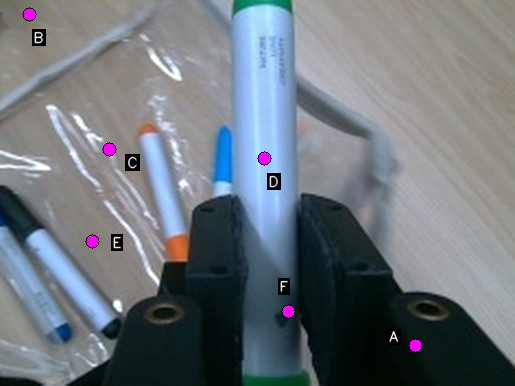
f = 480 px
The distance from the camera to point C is 34.7 cm.
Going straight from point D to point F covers 3.4 cm.
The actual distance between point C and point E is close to 7.0 cm.
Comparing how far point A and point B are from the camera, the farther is point B.
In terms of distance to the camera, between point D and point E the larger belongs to point E.
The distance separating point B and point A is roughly 41.6 cm.
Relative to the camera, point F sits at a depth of 10.0 cm.
